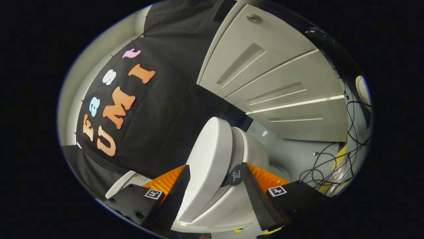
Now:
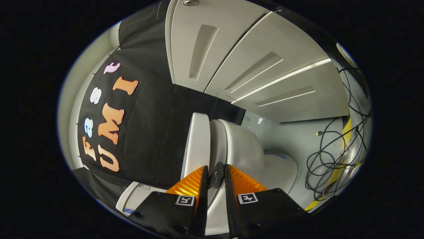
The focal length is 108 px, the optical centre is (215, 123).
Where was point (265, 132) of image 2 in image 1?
[267, 145]
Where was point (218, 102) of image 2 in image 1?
[228, 107]
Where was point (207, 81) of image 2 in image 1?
[232, 91]
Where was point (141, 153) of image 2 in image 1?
[141, 143]
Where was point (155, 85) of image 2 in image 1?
[172, 79]
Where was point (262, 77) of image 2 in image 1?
[283, 99]
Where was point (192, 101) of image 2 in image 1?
[203, 101]
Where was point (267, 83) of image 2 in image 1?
[285, 104]
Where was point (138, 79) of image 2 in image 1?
[156, 70]
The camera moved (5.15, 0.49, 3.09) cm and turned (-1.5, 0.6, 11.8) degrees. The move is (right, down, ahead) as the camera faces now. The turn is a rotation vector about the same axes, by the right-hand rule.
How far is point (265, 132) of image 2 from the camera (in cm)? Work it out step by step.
Same point in image 1: (267, 145)
Lens distortion: too large to triangulate
Estimated depth ≈ 62.1 cm
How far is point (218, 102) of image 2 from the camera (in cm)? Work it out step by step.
Same point in image 1: (228, 107)
Lens distortion: too large to triangulate
Estimated depth ≈ 104.8 cm
